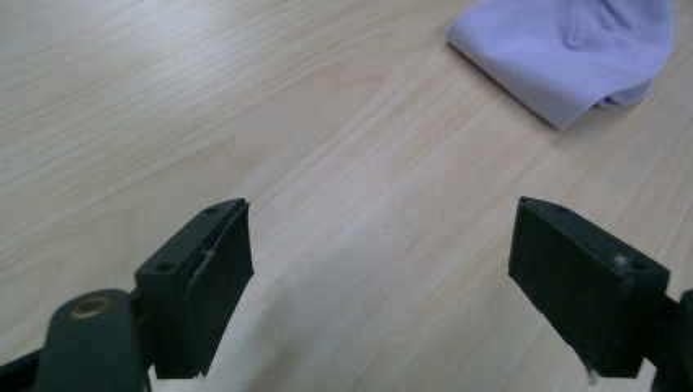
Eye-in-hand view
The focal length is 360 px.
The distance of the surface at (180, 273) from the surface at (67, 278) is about four inches.
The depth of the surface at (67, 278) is five inches.
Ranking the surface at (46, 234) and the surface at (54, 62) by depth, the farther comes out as the surface at (54, 62).
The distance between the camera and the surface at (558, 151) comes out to seven inches.
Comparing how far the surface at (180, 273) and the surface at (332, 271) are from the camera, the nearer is the surface at (180, 273).
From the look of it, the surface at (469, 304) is five inches from the camera.
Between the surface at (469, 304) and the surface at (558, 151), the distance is four inches.
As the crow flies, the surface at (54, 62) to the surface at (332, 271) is seven inches.
